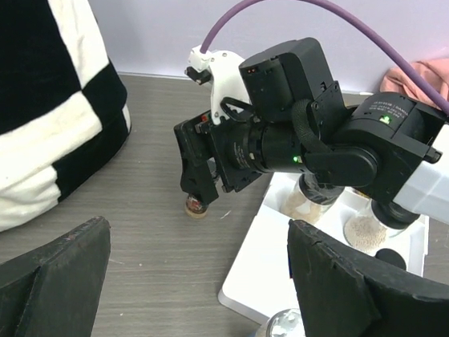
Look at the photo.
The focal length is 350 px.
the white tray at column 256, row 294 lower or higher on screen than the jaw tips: lower
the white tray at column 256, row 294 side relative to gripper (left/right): right
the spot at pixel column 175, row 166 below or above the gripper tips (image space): above
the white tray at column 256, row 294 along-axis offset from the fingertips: 120 mm
